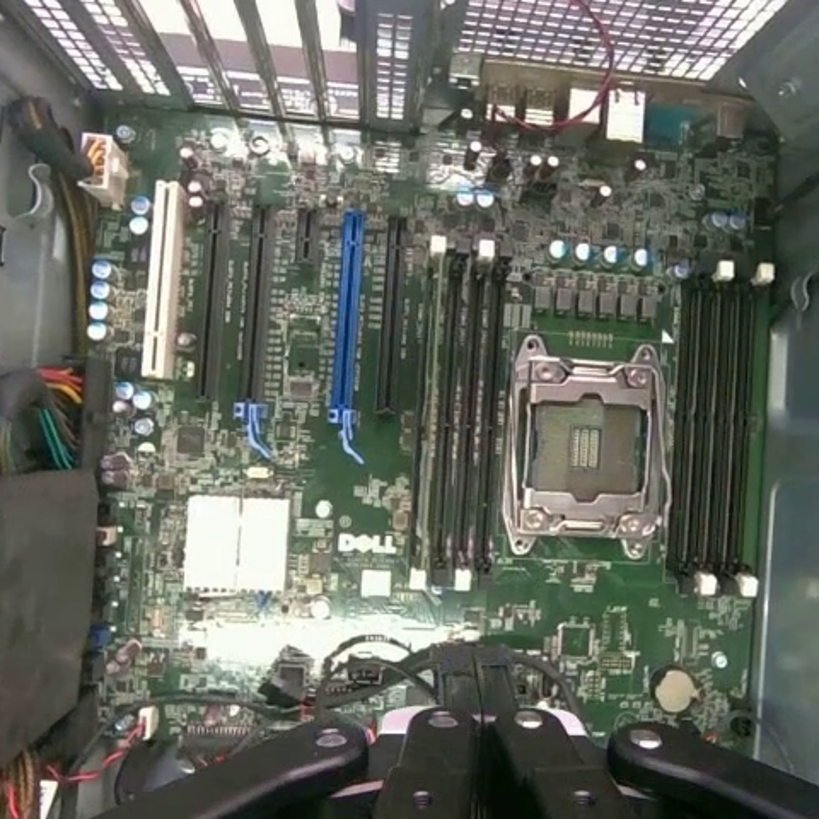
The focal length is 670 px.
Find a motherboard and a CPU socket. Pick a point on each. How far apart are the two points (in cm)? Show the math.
Motherboard: at (437, 376), depth ≈ 31.9 cm
CPU socket: at (586, 459), depth ≈ 32.4 cm
Gap in the image plane ≈ 8.2 cm
Depth gap = 32.4 − 31.9 = 0.5 cm
Total distance = √(gap in the image plane² + depth gap²) = √(8.2² + 0.5²) = 8.2 cm
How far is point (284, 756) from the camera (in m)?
0.087
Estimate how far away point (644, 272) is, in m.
0.331
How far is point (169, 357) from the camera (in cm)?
30.2
